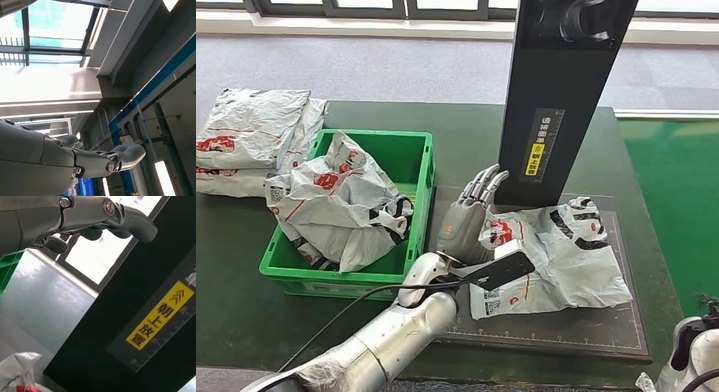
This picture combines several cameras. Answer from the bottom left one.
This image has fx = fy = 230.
The surface at 109,323 appears at a camera distance of 29.7 cm.
The distance between the lens and the surface at 184,243 is 24.9 cm.
The actual distance between the surface at 105,317 and the surface at 109,323 is close to 0.9 cm.
Between the surface at 97,281 and the surface at 141,309, the nearer to the camera turns out to be the surface at 141,309.
The Euclidean distance from the surface at 145,269 to the surface at 179,225 measures 5.9 cm.
The camera sees the surface at 145,269 at a depth of 26.7 cm.
